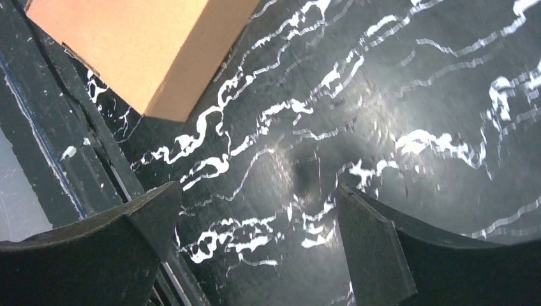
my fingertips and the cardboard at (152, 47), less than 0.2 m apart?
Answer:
Yes.
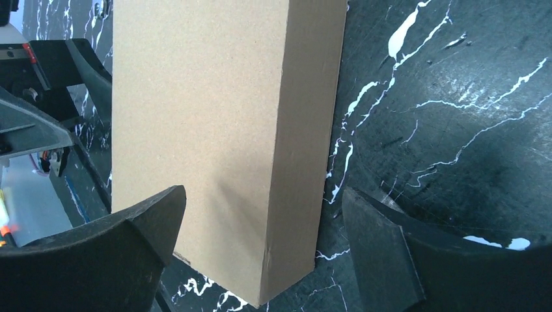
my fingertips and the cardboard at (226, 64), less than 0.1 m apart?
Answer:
Yes.
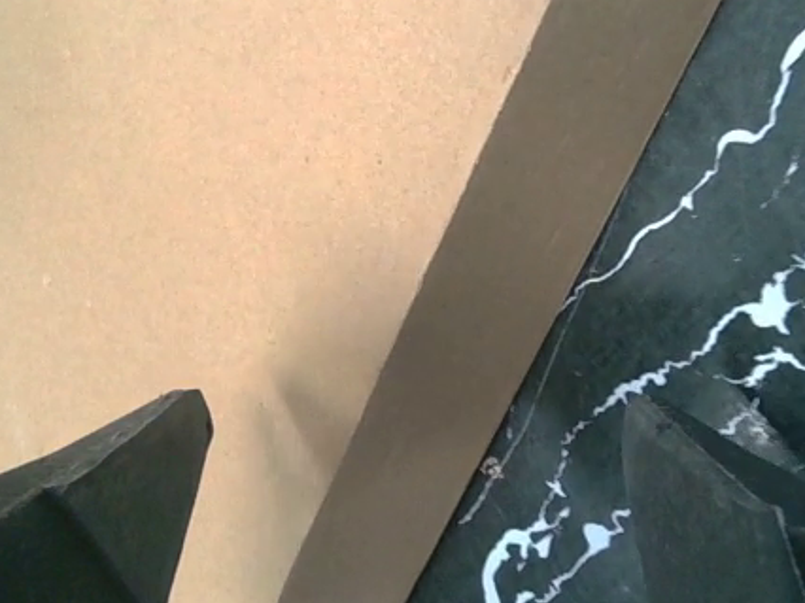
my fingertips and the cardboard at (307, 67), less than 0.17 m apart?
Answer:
Yes.
